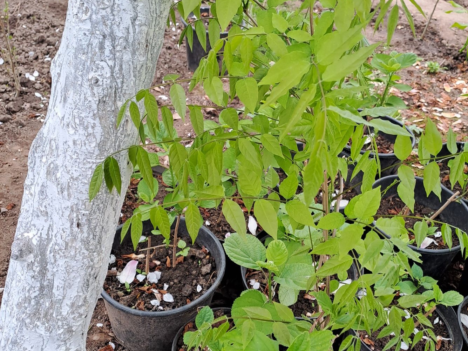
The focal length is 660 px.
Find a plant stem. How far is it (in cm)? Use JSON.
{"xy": [175, 241], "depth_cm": 123.4}
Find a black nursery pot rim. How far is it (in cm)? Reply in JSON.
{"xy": [178, 308], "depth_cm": 112.1}
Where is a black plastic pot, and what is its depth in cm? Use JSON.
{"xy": [164, 321], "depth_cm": 113.3}
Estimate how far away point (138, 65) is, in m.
0.76
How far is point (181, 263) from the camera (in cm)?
125.5
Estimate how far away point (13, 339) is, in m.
0.81
